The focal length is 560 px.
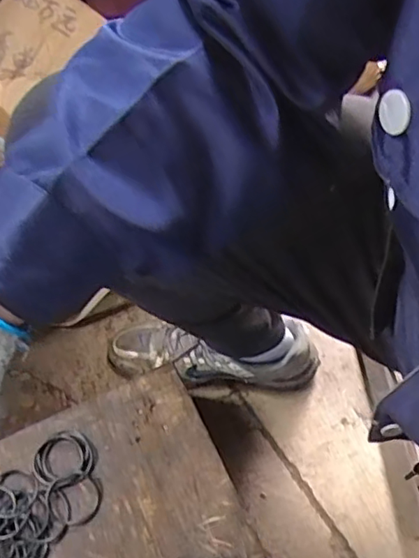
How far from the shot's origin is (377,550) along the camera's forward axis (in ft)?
2.165

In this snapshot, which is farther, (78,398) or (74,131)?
(78,398)

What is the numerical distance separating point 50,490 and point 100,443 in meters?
0.066

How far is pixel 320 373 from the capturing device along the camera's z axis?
2.484ft

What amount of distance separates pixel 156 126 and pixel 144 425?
418 mm

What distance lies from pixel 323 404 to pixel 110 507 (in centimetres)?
31.4

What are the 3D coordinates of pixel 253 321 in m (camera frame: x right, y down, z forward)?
(0.043, 0.042, 0.550)

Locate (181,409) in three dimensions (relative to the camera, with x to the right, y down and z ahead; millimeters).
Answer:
(-30, 143, 614)

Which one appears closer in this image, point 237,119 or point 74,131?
point 74,131

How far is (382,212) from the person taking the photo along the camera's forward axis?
381 millimetres

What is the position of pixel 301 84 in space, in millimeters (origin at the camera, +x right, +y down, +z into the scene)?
(46, -99, 284)

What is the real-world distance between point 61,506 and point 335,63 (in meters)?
0.489

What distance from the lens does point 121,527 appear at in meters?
0.558

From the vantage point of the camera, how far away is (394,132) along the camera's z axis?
20.4cm

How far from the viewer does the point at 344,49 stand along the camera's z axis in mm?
280

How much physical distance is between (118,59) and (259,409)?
569mm

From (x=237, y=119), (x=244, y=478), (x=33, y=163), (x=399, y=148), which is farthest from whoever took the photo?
(x=244, y=478)

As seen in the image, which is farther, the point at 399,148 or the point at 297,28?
the point at 297,28

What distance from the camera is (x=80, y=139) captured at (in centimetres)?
24.7

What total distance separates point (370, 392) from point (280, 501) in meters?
0.190

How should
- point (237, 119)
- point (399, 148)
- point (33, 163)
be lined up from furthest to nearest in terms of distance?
point (237, 119) → point (33, 163) → point (399, 148)

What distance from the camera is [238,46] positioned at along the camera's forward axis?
0.889 feet

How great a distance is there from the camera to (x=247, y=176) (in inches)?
11.34
